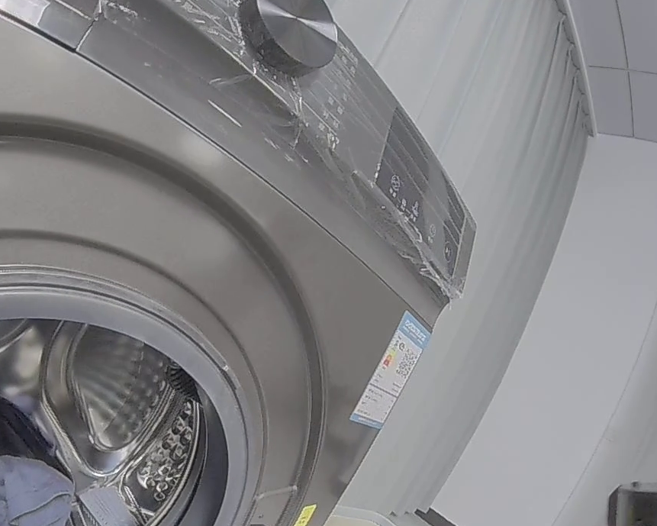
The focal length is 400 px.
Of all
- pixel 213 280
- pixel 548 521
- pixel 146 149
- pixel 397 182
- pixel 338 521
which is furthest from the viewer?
pixel 548 521

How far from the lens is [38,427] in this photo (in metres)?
0.388

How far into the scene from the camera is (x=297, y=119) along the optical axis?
230mm

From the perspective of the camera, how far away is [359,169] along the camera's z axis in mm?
272

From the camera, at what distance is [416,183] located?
1.088 ft

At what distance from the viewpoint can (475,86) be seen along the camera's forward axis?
4.906 feet

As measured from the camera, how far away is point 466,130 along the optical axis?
4.900 ft

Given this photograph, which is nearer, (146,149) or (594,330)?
(146,149)

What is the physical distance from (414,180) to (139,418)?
1.631 ft

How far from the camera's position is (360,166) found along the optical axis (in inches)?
10.71

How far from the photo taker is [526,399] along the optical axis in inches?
89.00

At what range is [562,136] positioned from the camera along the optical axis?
234.0 centimetres

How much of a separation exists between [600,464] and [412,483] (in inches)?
43.76

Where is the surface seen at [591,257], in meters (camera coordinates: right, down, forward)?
(1.702, -0.116, 2.456)

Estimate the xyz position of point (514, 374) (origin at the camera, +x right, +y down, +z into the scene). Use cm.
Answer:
(118.6, 63.3, 237.4)

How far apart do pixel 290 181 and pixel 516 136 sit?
1907mm

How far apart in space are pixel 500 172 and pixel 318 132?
5.690 feet

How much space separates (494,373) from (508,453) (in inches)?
19.00

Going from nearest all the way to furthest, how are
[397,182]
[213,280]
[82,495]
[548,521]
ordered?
[213,280] → [397,182] → [82,495] → [548,521]

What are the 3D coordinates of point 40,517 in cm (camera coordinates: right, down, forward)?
(-31.1, 26.7, 29.4)

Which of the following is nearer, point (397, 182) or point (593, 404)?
point (397, 182)

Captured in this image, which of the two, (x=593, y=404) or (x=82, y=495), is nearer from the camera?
(x=82, y=495)

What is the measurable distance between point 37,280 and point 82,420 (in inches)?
15.85
